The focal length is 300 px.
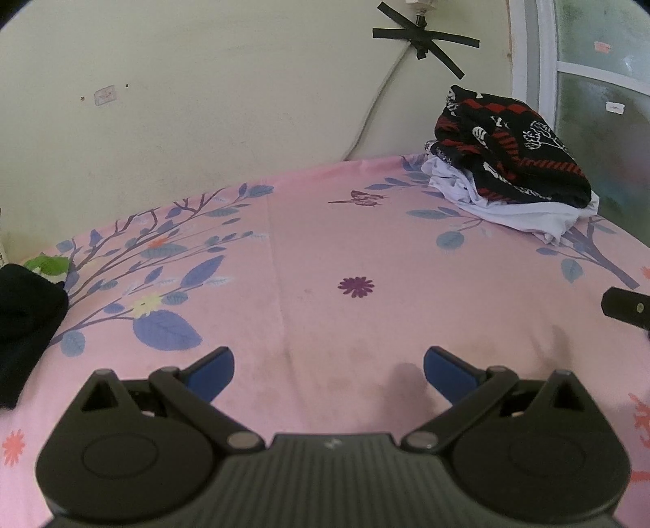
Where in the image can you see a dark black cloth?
(24,321)

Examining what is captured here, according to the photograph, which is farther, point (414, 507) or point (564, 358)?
point (564, 358)

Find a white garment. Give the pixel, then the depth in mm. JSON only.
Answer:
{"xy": [508, 210], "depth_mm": 291}

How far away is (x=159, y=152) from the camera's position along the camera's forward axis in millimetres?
372

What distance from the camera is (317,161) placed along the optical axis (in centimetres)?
46.4

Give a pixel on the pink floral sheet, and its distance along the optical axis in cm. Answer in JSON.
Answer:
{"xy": [326, 259], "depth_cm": 26.3}

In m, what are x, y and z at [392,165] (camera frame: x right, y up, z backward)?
(0.105, 0.197, -0.491)

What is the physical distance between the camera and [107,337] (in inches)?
7.41

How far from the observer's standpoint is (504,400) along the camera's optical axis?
0.07 m

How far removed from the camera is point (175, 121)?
0.35 meters

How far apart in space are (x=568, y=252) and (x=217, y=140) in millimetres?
482

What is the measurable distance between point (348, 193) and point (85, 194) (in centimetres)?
42.6

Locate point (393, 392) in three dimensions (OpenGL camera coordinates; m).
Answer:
(0.032, -0.059, -0.148)

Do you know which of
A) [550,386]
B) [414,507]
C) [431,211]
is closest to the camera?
[414,507]

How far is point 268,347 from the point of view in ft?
0.59

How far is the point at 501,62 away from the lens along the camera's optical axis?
1.438ft

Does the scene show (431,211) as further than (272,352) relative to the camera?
Yes

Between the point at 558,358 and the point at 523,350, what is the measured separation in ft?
0.09

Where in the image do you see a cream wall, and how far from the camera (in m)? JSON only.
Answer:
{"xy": [204, 88], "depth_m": 0.344}

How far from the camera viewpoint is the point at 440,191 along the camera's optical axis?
14.90 inches

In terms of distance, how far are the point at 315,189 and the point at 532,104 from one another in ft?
1.65
